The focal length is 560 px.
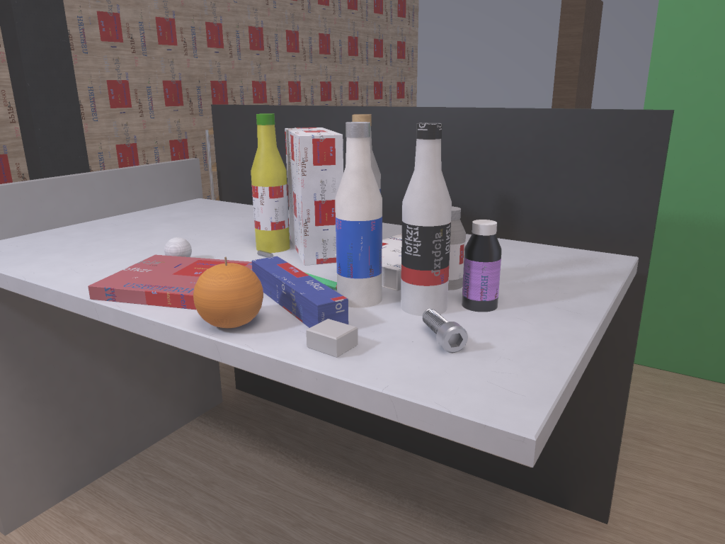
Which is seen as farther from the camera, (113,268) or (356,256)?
(113,268)

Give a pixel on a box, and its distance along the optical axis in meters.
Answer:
(156,281), 0.772 meters

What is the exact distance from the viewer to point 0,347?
1.103 m

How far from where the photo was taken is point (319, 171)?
86.3 centimetres

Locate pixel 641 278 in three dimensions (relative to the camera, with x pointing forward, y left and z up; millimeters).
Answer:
(1023, -509, -12)

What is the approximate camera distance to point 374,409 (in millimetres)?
540

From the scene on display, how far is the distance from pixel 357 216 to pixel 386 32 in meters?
4.920

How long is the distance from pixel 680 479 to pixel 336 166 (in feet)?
3.679

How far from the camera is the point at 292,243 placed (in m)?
1.034

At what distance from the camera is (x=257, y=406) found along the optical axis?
1.641 metres

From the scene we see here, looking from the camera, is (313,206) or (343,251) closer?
(343,251)

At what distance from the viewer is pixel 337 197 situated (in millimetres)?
702

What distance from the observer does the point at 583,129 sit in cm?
100.9

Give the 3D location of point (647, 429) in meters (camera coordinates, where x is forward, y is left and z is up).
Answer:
(1.518, -0.771, -0.426)

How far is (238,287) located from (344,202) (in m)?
0.166

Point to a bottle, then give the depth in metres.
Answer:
(359, 223), 0.694 metres

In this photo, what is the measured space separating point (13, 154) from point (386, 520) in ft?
9.136

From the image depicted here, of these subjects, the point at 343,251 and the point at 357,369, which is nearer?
the point at 357,369

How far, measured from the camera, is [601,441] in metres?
1.148
